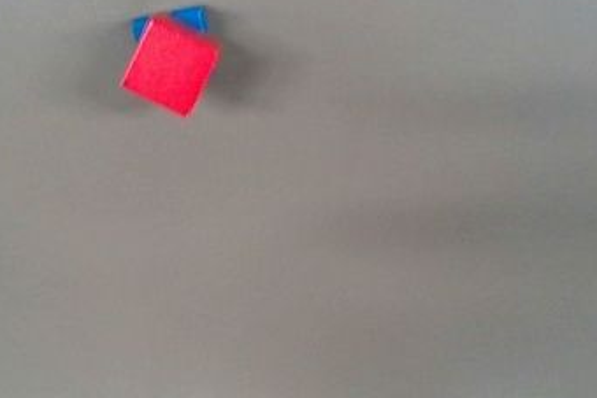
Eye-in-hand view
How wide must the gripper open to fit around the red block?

approx. 4.8 cm

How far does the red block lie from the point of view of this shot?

approx. 43.1 cm

